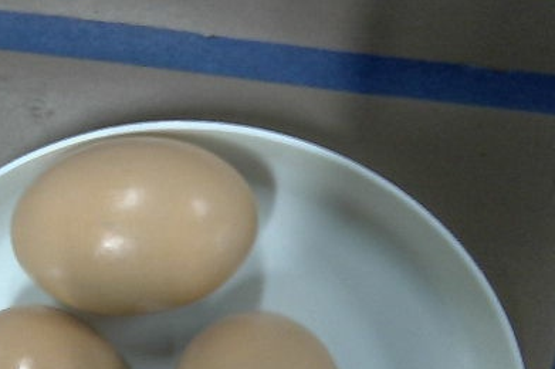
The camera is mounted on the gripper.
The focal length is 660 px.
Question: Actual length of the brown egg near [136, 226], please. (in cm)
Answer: I make the brown egg near [136, 226] about 5.8 cm.

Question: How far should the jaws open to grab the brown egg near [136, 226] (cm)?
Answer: My estimate is 4.1 cm.

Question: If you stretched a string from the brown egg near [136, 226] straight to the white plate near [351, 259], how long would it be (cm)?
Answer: 6.3 cm

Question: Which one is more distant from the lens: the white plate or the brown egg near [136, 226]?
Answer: The white plate.

